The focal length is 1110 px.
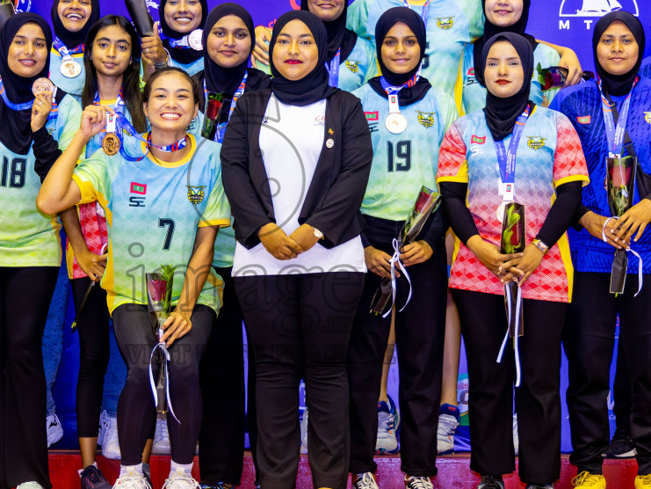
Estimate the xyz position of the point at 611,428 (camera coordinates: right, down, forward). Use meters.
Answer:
(1.25, 0.81, 4.96)

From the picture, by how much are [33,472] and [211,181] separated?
1241 mm

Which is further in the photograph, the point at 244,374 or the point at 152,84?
the point at 244,374

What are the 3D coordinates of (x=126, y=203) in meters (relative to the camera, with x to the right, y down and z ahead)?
(-0.69, -0.14, 3.80)

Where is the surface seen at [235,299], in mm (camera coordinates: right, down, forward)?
(-321, 196, 3942)

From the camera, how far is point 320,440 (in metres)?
3.74

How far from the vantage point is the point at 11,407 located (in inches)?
156

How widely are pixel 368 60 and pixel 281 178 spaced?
0.83 meters

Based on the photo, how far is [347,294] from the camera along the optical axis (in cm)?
370

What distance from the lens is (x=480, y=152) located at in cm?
395

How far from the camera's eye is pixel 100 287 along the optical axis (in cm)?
401

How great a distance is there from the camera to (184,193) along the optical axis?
382 cm

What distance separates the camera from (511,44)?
3.93 m

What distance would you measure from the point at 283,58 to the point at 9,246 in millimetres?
1183

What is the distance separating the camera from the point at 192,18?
4.35 m

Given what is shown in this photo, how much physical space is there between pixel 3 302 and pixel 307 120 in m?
1.28

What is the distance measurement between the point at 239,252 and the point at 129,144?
0.56 m

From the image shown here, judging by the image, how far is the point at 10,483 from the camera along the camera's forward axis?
397 centimetres

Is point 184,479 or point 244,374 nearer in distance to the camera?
point 184,479

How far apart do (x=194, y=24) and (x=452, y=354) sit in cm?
171
